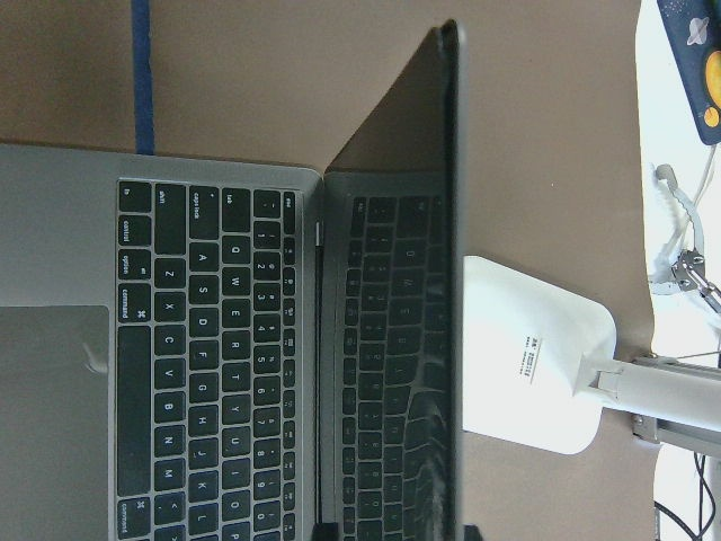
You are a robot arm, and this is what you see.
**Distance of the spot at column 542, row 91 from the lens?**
416 mm

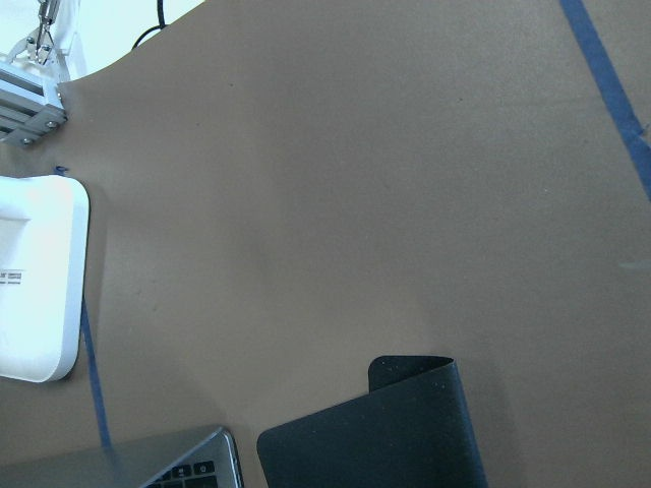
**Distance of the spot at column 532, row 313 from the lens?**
251 mm

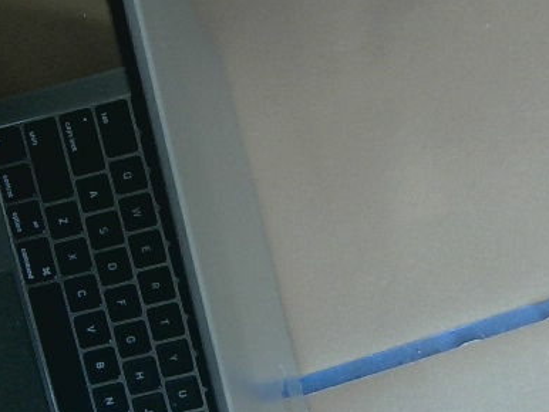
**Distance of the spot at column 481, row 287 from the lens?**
337 mm

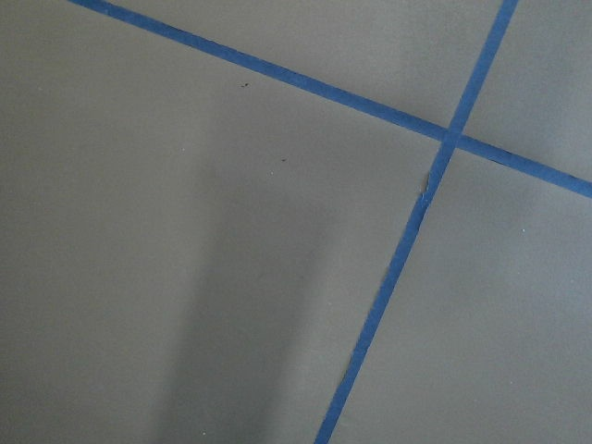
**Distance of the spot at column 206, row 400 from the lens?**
347 mm

